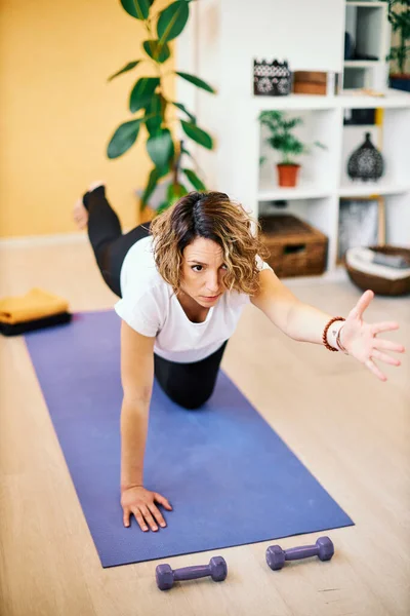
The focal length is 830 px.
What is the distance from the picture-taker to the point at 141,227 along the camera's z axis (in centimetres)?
233

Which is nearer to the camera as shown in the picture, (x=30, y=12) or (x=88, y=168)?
(x=30, y=12)

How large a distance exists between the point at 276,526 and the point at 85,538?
446 millimetres

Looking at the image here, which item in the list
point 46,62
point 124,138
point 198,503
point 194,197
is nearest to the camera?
point 194,197

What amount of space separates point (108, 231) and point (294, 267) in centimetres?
112

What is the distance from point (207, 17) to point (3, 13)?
0.50m

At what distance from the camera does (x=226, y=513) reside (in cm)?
201

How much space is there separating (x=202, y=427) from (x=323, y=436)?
35 centimetres

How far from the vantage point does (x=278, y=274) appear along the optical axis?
140 inches

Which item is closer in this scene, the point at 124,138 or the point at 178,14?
the point at 178,14

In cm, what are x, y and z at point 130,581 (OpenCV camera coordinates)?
(-16, 58, 176)

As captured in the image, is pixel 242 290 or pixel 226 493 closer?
pixel 242 290

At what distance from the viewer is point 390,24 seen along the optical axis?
169 cm

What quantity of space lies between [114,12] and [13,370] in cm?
133

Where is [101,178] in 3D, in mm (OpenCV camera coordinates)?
(-456, -573, 3674)

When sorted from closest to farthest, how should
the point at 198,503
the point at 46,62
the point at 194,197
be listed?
1. the point at 194,197
2. the point at 198,503
3. the point at 46,62

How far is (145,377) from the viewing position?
1905 millimetres

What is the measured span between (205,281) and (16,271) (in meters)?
2.29

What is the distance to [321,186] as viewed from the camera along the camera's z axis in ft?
11.1

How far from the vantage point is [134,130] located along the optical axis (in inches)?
121

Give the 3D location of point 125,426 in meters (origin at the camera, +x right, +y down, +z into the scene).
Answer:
(-0.18, 0.27, 1.93)

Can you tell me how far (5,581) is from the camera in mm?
1763

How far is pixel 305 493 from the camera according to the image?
6.87 ft
